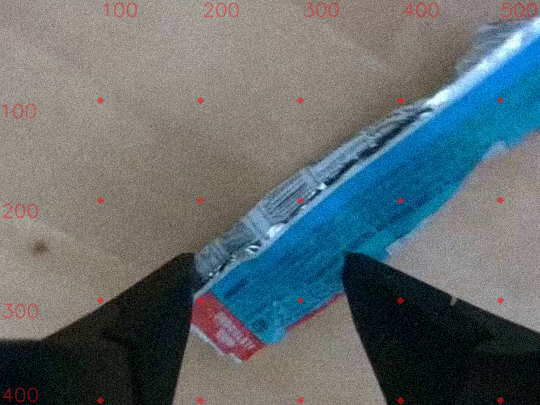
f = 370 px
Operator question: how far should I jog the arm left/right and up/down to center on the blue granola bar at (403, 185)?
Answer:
Right by 0.036m, up by 0.025m
